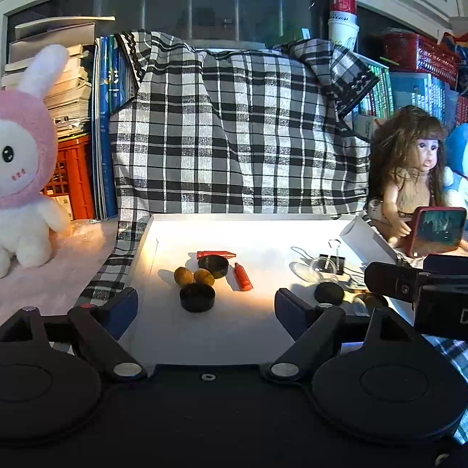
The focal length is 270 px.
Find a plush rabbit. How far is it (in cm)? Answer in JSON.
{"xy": [2, 140], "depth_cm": 21.9}
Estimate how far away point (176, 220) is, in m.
0.35
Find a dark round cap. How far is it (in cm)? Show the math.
Pixel: (196, 298)
Edge pixels: (180, 297), (214, 297)
Apparent size = 214 − 180 = 34 px
Real size ≈ 3.2 cm
Distance = focal length × real size ÷ apparent size = 270 × 3.2 ÷ 34 = 25.4 cm
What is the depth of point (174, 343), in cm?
20.7
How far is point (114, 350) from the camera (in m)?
0.07
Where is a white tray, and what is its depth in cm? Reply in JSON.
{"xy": [240, 330], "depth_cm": 22.1}
